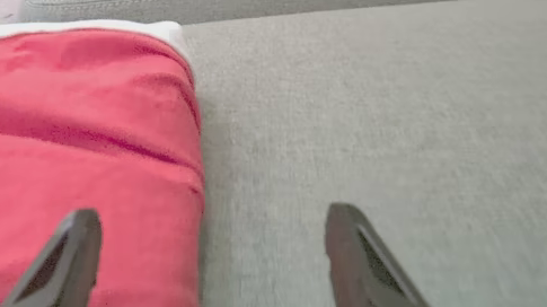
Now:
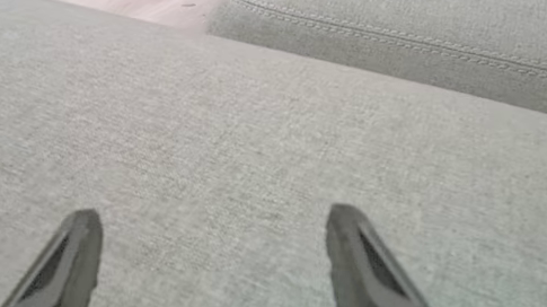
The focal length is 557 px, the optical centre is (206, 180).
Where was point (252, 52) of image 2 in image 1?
hidden
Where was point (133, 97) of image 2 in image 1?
out of view
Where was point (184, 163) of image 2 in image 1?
hidden
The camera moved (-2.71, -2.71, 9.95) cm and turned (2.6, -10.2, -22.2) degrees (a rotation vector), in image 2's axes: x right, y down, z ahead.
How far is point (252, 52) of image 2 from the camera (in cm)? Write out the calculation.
Match in image 1: hidden, so can't triangulate
Estimated depth ≈ 29.9 cm
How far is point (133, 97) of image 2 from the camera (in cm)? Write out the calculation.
Match in image 1: out of view, so can't triangulate
Estimated depth ≈ 22.4 cm
